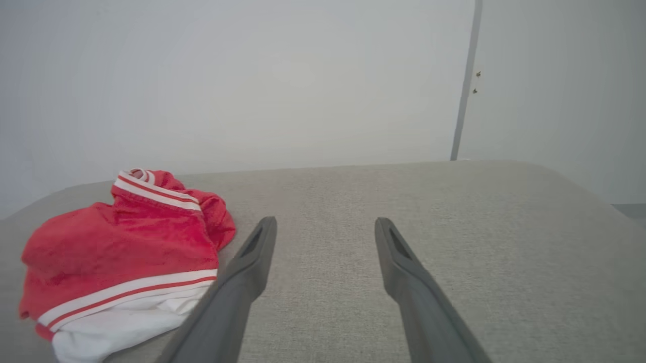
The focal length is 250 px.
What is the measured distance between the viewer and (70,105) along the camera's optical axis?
2.042 feet

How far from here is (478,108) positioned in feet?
1.966

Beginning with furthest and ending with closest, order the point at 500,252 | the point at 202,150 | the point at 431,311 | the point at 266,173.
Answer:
the point at 202,150
the point at 266,173
the point at 500,252
the point at 431,311

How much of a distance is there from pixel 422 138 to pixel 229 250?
515mm

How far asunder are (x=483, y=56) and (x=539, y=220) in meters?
0.425

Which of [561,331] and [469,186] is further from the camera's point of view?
[469,186]

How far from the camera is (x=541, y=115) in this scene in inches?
23.62

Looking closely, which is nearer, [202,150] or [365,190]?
[365,190]

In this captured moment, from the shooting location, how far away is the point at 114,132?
2.138 feet

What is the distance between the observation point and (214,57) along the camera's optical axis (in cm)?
55.0

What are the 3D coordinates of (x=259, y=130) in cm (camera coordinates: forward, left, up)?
(62.8, 15.8, 12.5)

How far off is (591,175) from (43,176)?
1.642 meters

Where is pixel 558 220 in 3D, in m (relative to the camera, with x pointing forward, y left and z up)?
(0.287, -0.280, -0.047)

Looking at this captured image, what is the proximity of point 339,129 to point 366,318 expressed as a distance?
1.555ft

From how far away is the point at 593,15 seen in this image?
0.493 metres

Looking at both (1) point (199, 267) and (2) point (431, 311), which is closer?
(2) point (431, 311)

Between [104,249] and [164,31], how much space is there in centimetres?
52.0

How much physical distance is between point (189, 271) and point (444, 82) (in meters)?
0.591

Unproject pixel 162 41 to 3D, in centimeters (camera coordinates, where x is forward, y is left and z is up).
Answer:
(53.7, 35.1, 30.7)

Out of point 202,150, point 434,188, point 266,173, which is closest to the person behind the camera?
point 434,188

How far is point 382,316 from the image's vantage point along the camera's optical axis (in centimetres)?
20.5

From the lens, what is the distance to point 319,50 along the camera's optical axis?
1.749ft

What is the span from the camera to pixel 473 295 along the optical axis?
21.3 centimetres
